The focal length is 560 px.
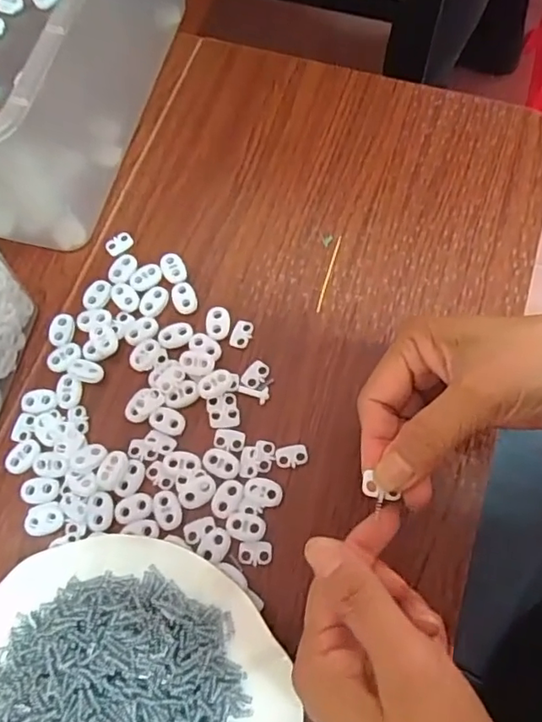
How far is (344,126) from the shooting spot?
41.8 cm

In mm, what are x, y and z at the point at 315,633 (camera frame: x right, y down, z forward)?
(18, 112, 230)

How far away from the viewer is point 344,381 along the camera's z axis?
0.354 meters

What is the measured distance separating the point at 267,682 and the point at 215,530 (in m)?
0.082

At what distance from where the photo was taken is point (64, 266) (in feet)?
1.277

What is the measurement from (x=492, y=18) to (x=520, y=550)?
1019mm

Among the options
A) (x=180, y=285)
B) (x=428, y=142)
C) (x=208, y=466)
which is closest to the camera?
(x=208, y=466)

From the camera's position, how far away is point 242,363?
0.359m

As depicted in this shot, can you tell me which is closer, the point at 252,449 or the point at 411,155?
the point at 252,449

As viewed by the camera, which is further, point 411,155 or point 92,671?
point 411,155

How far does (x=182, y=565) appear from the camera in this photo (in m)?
0.304

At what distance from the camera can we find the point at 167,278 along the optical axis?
0.379 m

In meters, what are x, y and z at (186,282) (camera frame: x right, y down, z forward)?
(-0.057, -0.053, 0.377)

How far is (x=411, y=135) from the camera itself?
1.369ft

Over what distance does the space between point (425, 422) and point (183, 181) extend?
10.39 inches

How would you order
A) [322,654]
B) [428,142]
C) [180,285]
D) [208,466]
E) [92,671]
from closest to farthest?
[322,654]
[92,671]
[208,466]
[180,285]
[428,142]

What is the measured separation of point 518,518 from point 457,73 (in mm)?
931

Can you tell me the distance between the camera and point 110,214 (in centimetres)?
40.2

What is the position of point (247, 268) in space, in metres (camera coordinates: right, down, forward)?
(-0.016, -0.064, 0.386)

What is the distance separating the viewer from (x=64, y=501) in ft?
1.093

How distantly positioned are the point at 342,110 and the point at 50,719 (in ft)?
1.392

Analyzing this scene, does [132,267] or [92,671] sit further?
[132,267]

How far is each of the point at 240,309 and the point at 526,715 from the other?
0.972ft
